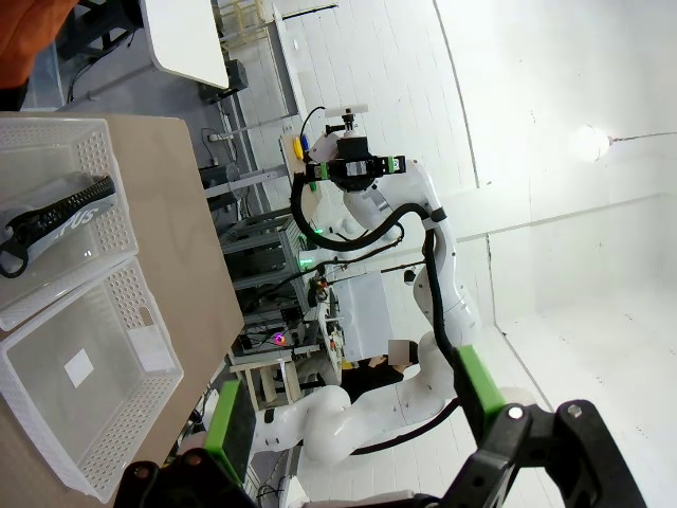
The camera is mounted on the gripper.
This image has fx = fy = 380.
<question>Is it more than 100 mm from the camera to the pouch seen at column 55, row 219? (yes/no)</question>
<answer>Yes</answer>
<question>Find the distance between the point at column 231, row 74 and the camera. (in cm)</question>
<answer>Around 302.1 cm</answer>
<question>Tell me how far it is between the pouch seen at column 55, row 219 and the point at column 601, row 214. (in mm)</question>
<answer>Around 4724 mm</answer>
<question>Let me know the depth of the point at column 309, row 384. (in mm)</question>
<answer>Around 3116 mm</answer>
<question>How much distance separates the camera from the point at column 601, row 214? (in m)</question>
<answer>Around 3.671 m</answer>
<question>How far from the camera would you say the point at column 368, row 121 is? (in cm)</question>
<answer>Around 364.0 cm</answer>
